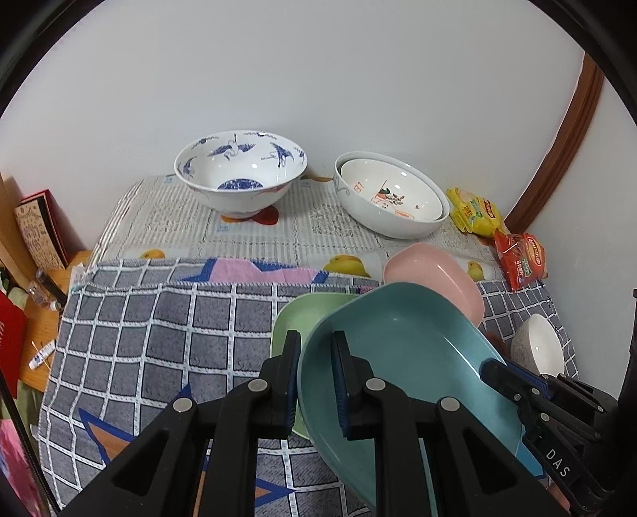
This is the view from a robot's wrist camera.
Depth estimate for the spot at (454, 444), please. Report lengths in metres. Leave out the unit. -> 0.048
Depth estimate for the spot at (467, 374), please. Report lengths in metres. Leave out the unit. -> 0.141
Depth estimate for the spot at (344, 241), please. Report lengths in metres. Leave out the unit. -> 0.340
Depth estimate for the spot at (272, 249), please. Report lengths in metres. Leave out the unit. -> 0.306
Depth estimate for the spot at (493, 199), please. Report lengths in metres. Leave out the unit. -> 0.528
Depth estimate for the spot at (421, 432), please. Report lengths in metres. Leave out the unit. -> 0.064
